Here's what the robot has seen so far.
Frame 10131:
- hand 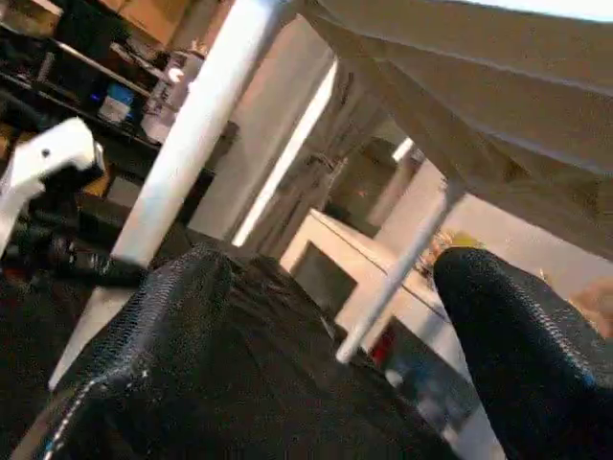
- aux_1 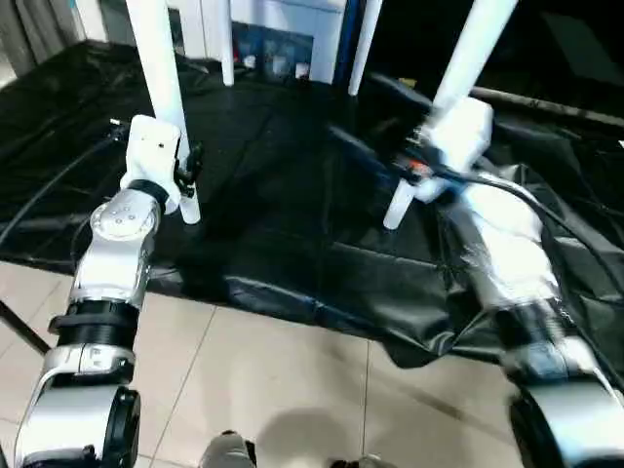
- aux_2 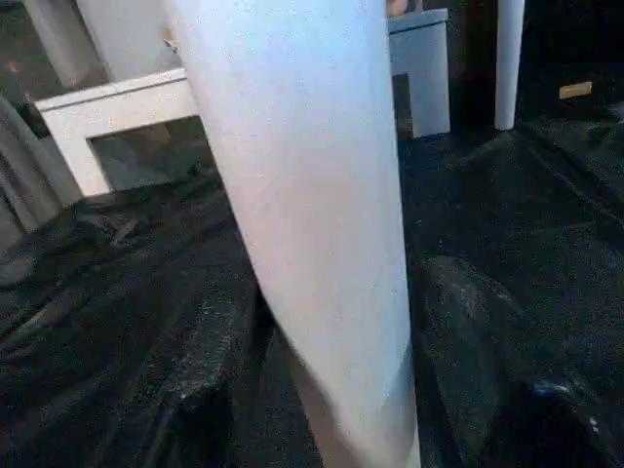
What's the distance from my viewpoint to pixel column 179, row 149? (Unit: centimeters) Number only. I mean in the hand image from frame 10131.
29.6

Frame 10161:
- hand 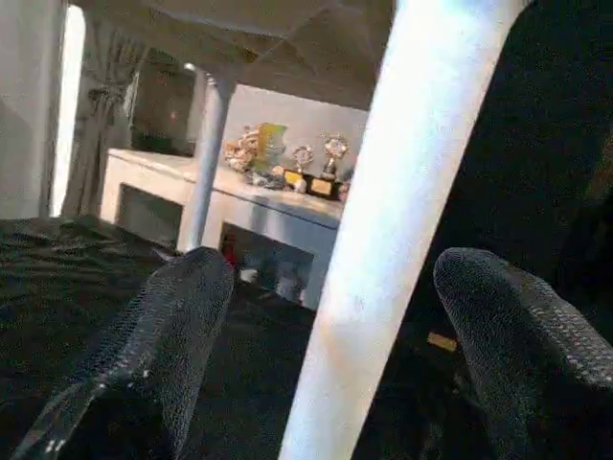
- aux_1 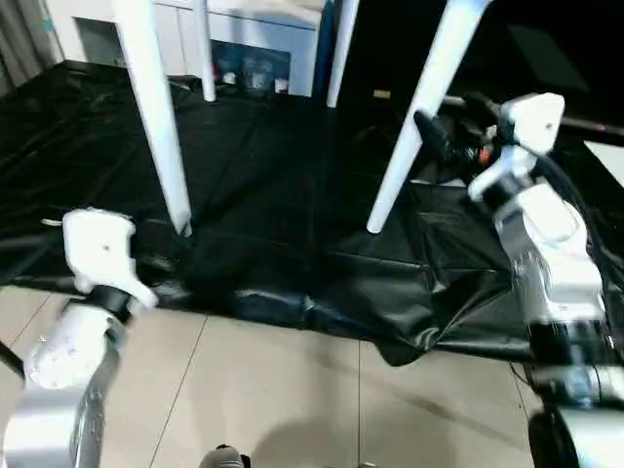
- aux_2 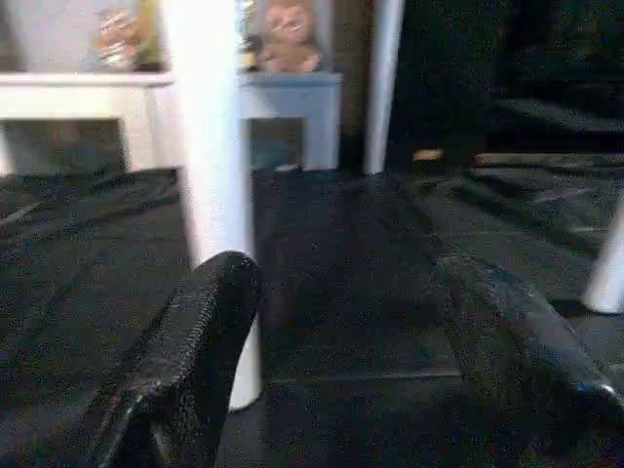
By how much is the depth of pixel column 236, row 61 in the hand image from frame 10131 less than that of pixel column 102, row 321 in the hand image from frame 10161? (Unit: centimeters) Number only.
20.3

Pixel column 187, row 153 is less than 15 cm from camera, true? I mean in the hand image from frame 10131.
no

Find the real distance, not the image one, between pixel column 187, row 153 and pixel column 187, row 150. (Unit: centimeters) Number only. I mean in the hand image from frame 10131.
0.2

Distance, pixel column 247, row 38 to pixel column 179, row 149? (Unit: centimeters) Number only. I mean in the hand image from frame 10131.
9.8

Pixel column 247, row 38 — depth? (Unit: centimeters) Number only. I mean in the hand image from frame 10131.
28.0

